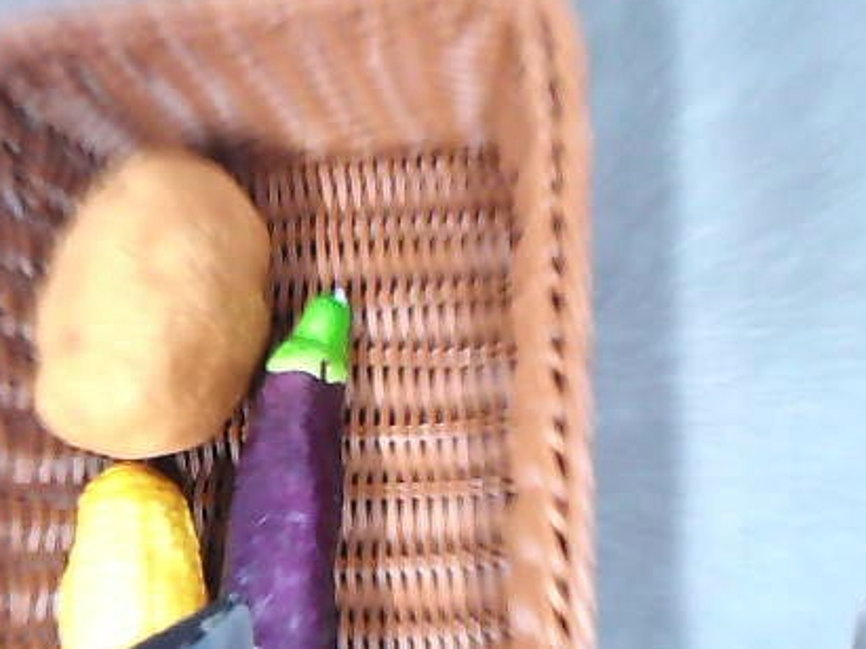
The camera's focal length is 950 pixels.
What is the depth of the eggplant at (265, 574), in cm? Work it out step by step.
Actual span: about 3.1 cm
Edges: (224, 574), (336, 576)
Span in the image = sqrt((336 - 224)^2 + (576 - 574)^2) = 112 px
Distance = focal length * actual span / span in the image = 950 * 3.1 / 112 = 26.3 cm
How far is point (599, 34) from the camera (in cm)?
30.5
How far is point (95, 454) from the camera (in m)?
0.30
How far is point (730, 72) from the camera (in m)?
0.30
